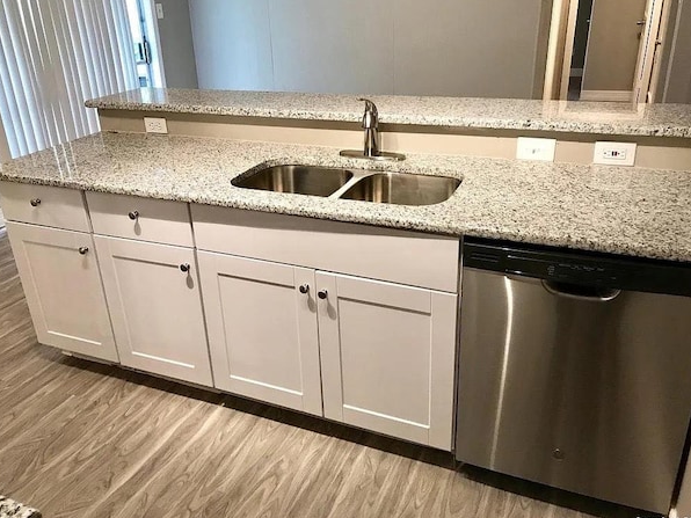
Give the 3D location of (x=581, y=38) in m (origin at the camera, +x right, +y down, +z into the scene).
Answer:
(3.35, -3.13, 8.53)

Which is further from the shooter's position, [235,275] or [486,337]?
[235,275]

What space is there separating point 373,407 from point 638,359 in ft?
2.77

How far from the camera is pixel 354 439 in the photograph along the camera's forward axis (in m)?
2.17

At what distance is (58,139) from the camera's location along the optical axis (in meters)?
4.41

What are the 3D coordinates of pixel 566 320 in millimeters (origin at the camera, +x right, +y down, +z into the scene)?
(583, 162, 1584)

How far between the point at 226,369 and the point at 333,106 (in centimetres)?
113

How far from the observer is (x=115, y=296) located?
231cm

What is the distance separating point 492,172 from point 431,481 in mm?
1050

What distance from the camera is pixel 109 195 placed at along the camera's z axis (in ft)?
6.90

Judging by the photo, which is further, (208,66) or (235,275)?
(208,66)

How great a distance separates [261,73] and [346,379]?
3.83 m

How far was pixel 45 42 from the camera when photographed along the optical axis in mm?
4149

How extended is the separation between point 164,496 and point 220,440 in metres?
0.30

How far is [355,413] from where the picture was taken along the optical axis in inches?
81.1

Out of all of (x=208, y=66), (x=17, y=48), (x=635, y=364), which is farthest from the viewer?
(x=208, y=66)

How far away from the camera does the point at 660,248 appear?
142cm

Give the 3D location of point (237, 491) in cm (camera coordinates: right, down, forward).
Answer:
(-36, 76, 195)

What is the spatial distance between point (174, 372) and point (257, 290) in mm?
611

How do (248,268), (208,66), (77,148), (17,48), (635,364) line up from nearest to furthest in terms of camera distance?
(635,364) < (248,268) < (77,148) < (17,48) < (208,66)

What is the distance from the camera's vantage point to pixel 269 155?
233 centimetres

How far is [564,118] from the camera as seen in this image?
2064 millimetres
